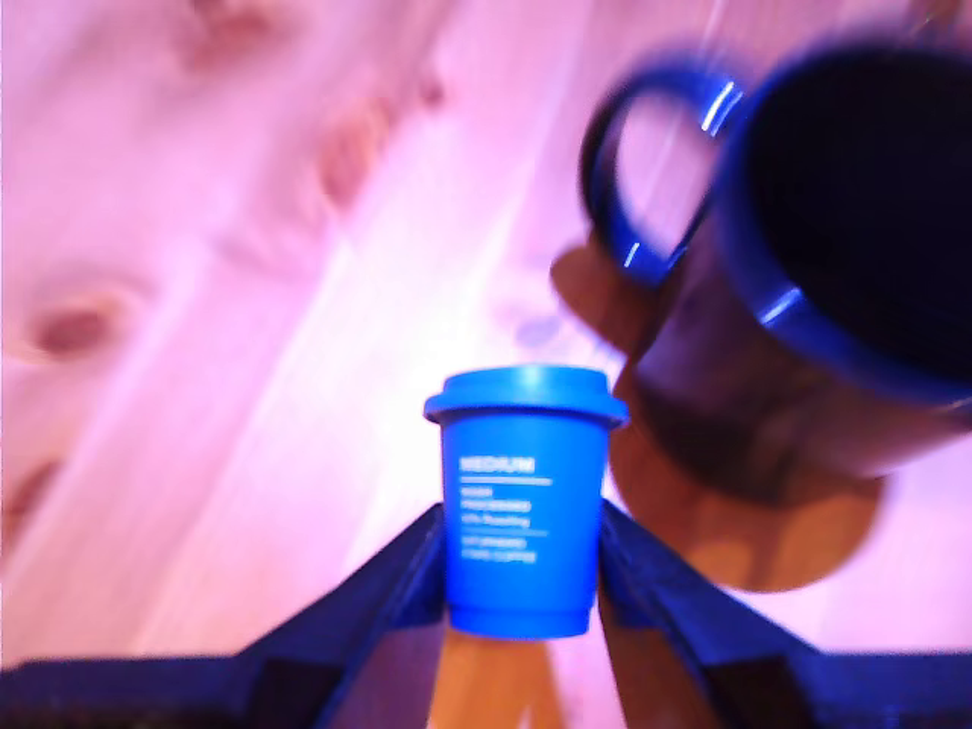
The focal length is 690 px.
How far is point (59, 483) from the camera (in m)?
0.208
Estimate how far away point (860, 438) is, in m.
0.142
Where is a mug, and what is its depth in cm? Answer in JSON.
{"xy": [808, 345], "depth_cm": 12.3}
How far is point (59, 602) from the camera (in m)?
0.197
